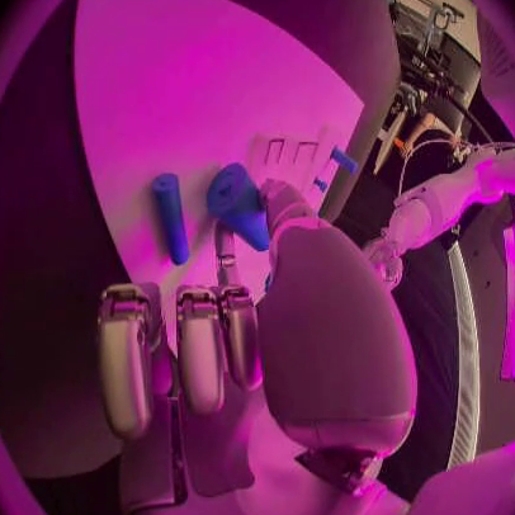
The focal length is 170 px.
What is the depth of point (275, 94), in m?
0.105
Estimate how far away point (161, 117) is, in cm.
6.3
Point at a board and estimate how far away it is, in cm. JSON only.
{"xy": [182, 91], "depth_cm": 6.2}
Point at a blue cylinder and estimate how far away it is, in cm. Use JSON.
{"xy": [169, 216], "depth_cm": 8.4}
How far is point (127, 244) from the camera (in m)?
0.083
